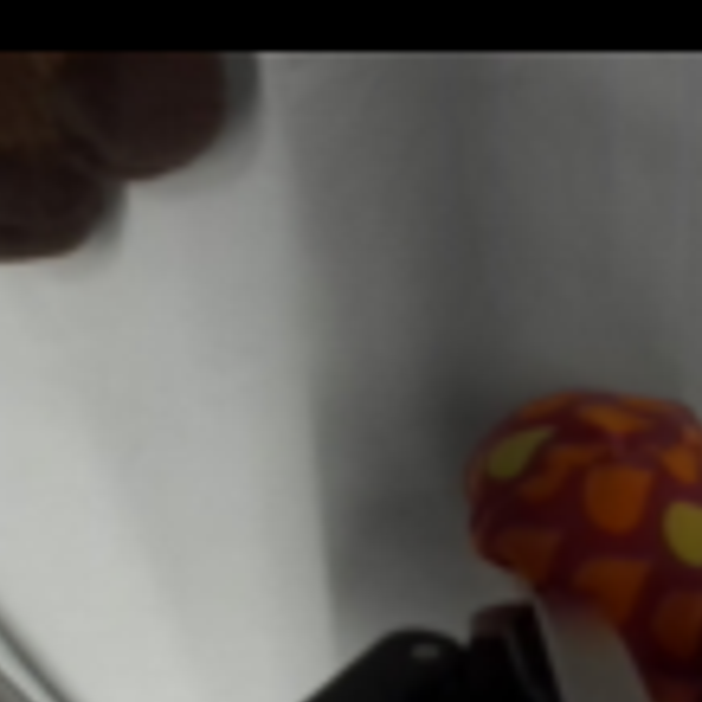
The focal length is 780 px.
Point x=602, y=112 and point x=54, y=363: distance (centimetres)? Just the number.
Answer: 12.0
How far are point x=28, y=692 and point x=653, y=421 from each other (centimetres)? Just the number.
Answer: 15.0
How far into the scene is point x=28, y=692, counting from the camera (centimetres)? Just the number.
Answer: 18.0
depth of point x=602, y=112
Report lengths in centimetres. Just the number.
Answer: 15.2
